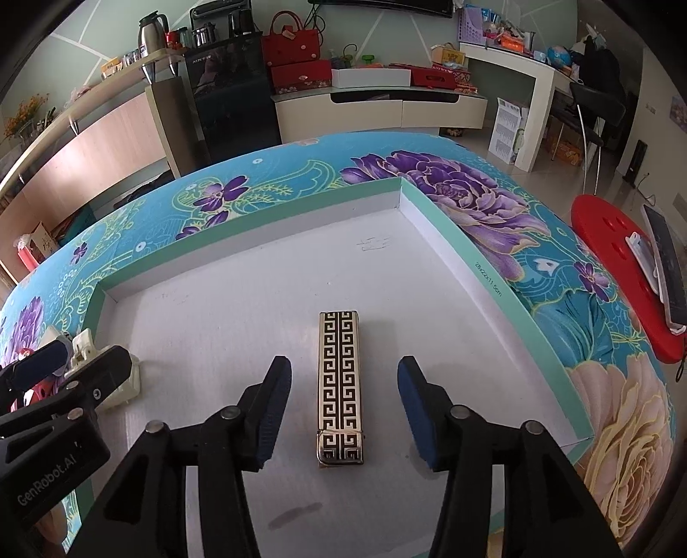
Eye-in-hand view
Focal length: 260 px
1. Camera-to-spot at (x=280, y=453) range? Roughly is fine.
~4 inches.
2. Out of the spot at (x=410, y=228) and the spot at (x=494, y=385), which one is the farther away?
The spot at (x=410, y=228).
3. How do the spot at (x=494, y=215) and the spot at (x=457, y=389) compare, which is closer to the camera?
The spot at (x=457, y=389).
